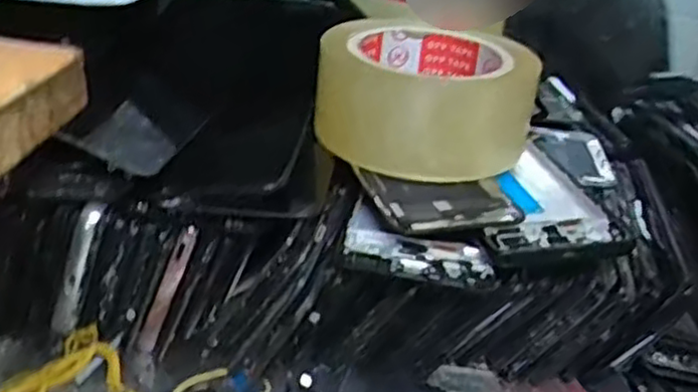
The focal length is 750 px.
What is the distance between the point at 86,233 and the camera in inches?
13.22

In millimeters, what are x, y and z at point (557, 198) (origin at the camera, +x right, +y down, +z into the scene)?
(106, 1, 377)

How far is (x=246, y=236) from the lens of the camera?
33.9 centimetres

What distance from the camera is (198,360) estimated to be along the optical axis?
36.9 centimetres

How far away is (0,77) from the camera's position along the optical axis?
0.204 metres

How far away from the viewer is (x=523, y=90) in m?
0.370

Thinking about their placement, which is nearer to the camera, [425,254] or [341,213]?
[425,254]

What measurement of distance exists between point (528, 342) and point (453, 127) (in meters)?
0.111

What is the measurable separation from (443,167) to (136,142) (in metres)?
0.221

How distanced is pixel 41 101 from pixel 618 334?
0.903 feet

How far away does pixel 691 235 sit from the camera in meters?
0.413

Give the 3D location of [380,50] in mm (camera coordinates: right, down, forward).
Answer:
(18, -81, 414)

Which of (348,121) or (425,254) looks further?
(348,121)

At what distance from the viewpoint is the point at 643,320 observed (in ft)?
1.133

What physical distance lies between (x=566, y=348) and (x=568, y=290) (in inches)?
1.07

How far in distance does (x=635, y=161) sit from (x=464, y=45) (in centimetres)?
13.1

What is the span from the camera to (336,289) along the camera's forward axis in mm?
338

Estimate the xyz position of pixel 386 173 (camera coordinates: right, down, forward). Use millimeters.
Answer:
(18, -11, 361)

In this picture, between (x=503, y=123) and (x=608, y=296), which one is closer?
(x=608, y=296)

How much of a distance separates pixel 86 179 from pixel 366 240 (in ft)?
0.427

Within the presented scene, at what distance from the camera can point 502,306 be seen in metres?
0.346
